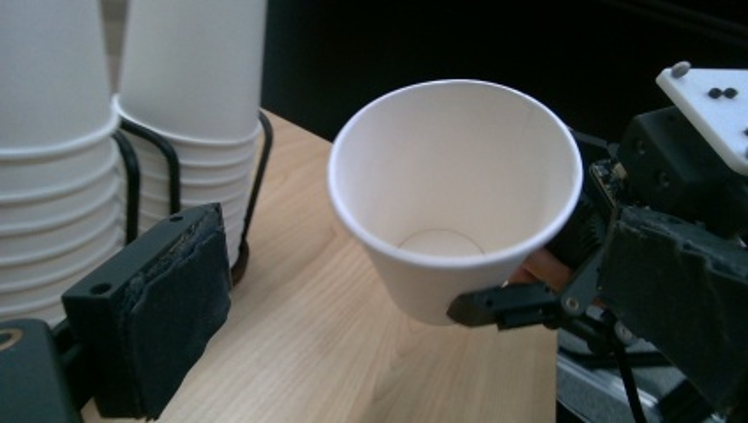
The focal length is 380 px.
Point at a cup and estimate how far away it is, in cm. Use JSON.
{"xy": [454, 203], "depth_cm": 19.2}
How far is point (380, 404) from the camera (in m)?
0.26
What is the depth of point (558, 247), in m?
0.19
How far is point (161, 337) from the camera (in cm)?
6.7
